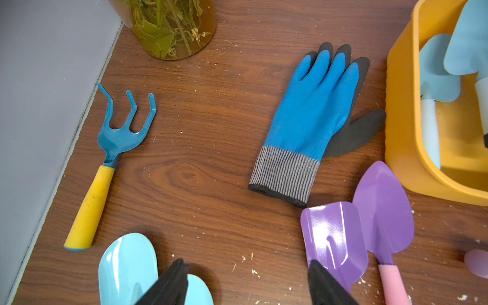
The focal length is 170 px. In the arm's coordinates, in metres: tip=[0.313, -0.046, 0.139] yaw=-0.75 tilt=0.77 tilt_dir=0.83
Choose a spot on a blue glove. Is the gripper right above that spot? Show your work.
Blue glove: at (312, 110)
Going straight down, the gripper lands at: (245, 238)
Error right in the picture: about 0.095 m
Error up in the picture: about 0.158 m
Picture right, in the arm's axes = (cos(yaw), sin(yaw)) = (cos(-0.75), sin(-0.75)) = (0.732, -0.682)
Picture up, in the arm's axes = (-sin(yaw), cos(yaw)) = (0.682, 0.732)
Move = error right * picture right + error up * picture up = 0.095 * (0.732, -0.682) + 0.158 * (0.682, 0.732) = (0.177, 0.051) m
New position = tip + move = (0.313, -0.046) + (0.177, 0.051) = (0.490, 0.005) m
Distance to move = sqrt(0.177^2 + 0.051^2) = 0.184 m
Lined up (within 0.02 m)? 0.184 >= 0.02, so no
